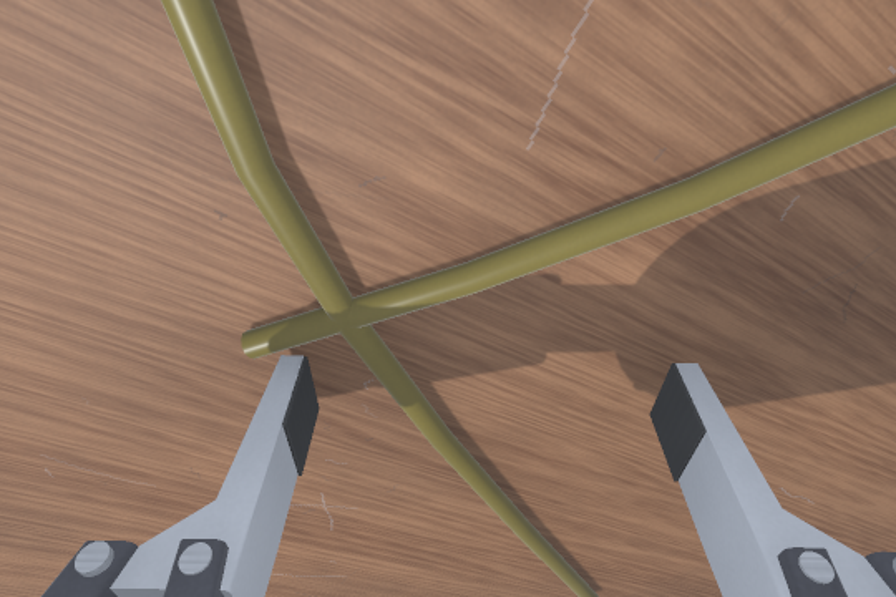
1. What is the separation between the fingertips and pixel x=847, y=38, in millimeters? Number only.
89
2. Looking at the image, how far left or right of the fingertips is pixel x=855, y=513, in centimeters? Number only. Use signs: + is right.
13.2
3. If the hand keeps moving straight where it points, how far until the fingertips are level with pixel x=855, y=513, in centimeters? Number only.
1.0
